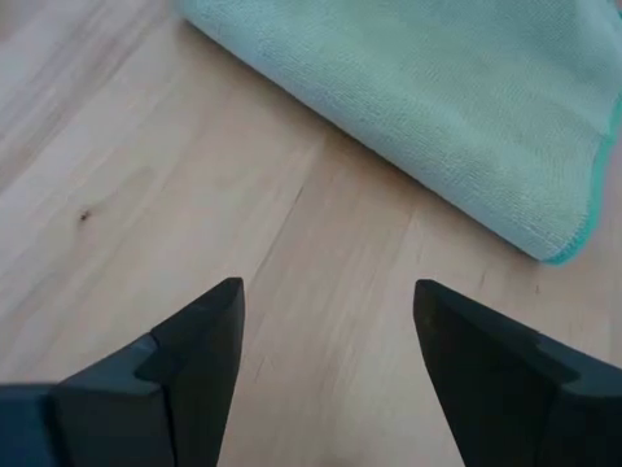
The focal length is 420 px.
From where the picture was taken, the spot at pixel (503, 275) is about 18 centimetres away.
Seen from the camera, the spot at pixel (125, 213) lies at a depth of 15 centimetres.
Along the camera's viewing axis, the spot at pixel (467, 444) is 8 centimetres out.
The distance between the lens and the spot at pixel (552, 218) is 17 centimetres.
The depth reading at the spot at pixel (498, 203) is 17 centimetres.
